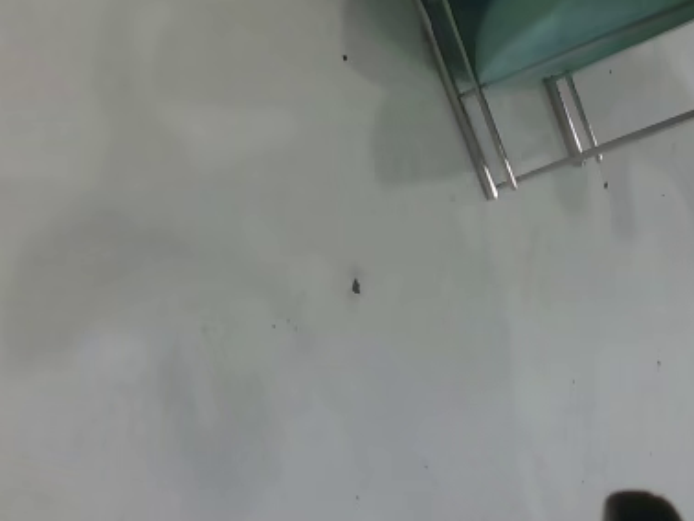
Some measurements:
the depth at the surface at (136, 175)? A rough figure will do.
28 cm
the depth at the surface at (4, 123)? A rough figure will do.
26 cm
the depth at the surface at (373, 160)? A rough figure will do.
36 cm
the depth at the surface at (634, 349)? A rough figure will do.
48 cm
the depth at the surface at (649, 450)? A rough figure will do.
46 cm
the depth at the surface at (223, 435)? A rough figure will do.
28 cm
